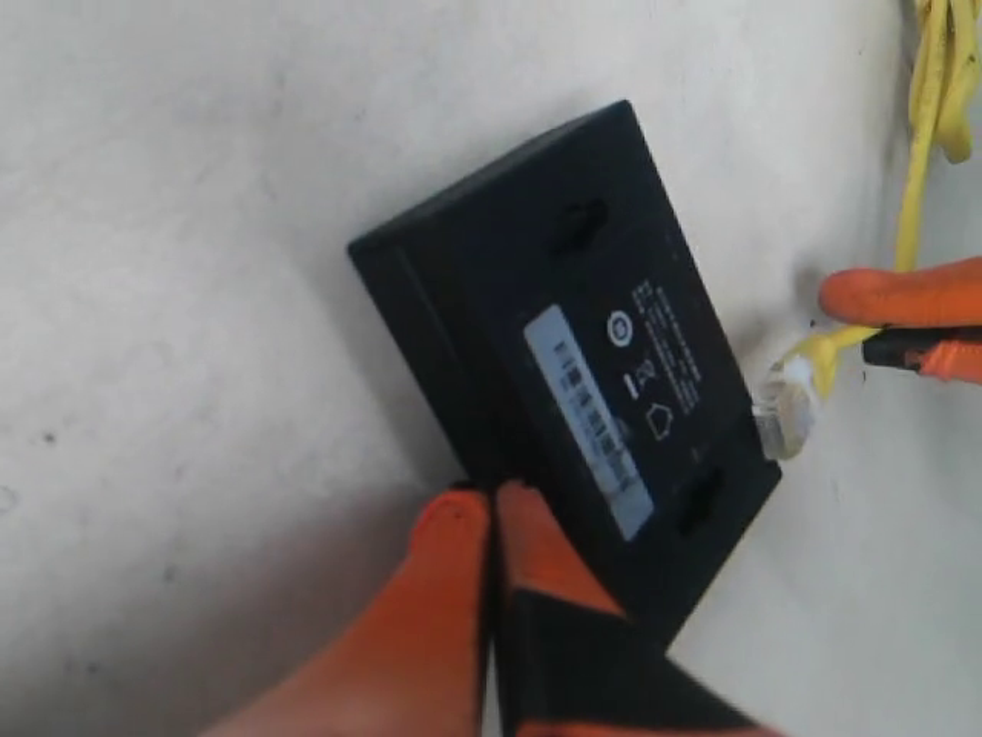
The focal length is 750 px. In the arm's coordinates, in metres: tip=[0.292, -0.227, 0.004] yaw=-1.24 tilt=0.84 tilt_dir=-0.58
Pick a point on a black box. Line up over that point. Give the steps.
Black box: pixel (543, 303)
Going straight down, the gripper lands at: (499, 535)
Gap right in the image ≈ -0.006 m (measured parallel to the ground, though from here the point appears right of the landing spot)
Gap up in the image ≈ 0.035 m
Image right, in the arm's axes = (cos(yaw), sin(yaw)) = (cos(-1.24), sin(-1.24)) = (0.325, -0.946)
Image up, in the arm's axes = (-sin(yaw), cos(yaw)) = (0.946, 0.325)
Move = gap right × image right + gap up × image up = -0.006 × (0.325, -0.946) + 0.035 × (0.946, 0.325) = (0.031, 0.017) m
Goal = tip + move = (0.292, -0.227) + (0.031, 0.017) = (0.323, -0.210) m
Distance to move = √(0.031² + 0.017²) = 0.035 m
Already lined up (within 0.02 m)? 0.035 ≥ 0.02, so no
